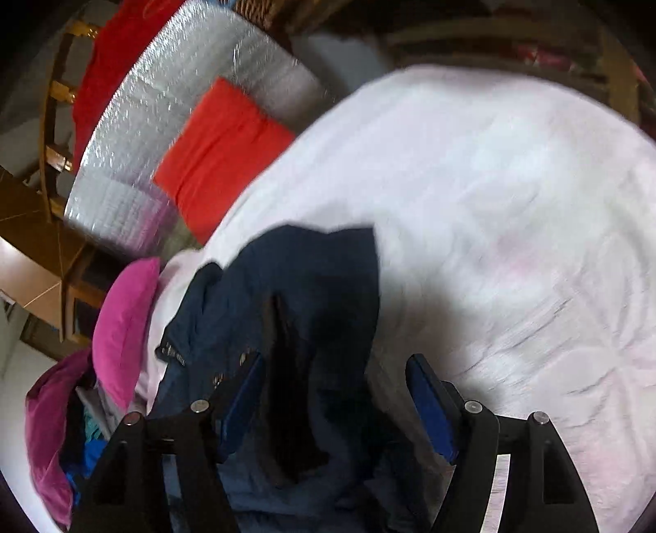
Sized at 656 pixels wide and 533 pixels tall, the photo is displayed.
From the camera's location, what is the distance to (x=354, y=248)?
0.17m

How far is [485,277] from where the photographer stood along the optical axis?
0.409 feet

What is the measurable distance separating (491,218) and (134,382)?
74.1 centimetres

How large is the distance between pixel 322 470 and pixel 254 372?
0.202ft

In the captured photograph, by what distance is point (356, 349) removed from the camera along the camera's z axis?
137 mm

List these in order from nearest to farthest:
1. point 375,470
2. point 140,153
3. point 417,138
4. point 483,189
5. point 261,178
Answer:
point 375,470, point 483,189, point 417,138, point 261,178, point 140,153

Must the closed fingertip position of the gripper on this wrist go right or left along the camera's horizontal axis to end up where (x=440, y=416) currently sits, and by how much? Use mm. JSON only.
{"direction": "right", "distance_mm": 36}

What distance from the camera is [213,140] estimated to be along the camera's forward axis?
0.54m

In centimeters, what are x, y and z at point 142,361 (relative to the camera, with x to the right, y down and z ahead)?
(-50.2, 19.2, 51.2)

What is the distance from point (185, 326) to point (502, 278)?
334 mm

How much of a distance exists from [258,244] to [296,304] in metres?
0.10

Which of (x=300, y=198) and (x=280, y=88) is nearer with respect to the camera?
(x=300, y=198)

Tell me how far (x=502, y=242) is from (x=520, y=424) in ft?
0.34

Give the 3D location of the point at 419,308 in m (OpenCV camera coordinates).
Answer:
(0.053, 0.012, 0.148)

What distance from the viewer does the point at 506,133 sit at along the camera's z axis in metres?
0.14

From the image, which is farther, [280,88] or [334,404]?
[280,88]

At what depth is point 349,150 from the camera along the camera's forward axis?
0.910 feet

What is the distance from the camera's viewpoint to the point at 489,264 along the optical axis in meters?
0.12

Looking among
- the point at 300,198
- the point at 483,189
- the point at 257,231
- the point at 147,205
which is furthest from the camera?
the point at 147,205

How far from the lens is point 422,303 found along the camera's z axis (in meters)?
0.15

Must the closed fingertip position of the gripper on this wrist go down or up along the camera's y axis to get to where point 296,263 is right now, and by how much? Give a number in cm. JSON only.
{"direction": "up", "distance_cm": 5.5}

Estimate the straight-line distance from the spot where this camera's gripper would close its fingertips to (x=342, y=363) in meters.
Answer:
0.005

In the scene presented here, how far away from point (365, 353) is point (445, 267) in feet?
0.23

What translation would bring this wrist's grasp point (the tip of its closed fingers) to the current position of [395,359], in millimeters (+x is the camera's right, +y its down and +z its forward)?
(37, 6, 18)

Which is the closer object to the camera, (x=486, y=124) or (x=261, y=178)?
(x=486, y=124)

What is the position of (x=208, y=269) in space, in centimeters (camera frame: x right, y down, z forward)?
(-16.6, -2.6, 31.0)

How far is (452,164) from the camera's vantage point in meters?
0.17
